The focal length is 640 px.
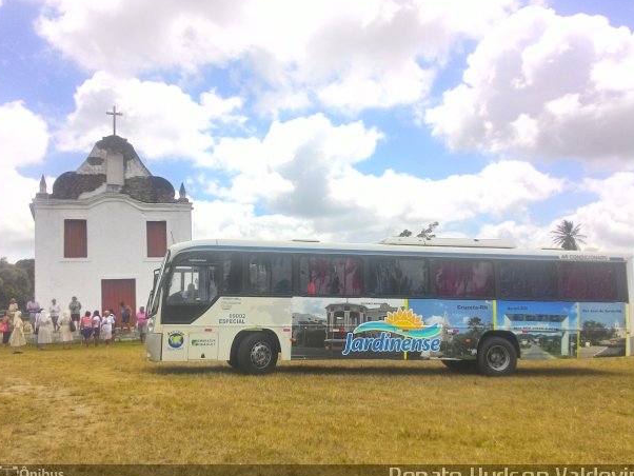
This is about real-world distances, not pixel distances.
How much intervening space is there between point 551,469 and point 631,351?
1059 centimetres

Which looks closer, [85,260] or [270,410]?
[270,410]

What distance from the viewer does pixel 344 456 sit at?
6.86 m

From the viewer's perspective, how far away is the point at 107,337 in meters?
23.9

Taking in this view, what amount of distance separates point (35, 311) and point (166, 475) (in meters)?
20.3

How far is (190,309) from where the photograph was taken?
14064 millimetres

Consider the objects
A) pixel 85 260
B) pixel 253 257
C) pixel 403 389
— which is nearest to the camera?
pixel 403 389

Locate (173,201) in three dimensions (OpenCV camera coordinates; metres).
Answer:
(-6.76, -1.71, 30.31)

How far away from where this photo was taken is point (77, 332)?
25.0 metres

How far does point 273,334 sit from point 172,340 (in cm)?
220

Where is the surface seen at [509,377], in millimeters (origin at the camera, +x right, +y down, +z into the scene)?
(4490, 3261, 14972)

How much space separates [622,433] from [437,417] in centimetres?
242

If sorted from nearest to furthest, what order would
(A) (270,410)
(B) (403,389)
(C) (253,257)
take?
(A) (270,410) < (B) (403,389) < (C) (253,257)

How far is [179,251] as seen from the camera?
14302 mm

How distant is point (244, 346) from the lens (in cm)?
1404

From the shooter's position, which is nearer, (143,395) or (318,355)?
(143,395)

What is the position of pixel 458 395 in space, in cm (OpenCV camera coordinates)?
(257, 285, 1162)

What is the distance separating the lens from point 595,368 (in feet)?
58.4

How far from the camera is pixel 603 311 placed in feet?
51.3

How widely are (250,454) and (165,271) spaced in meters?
7.94

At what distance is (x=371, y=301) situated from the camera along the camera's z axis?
48.7 feet

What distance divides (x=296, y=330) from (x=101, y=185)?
59.4 ft

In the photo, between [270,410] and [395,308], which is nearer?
[270,410]
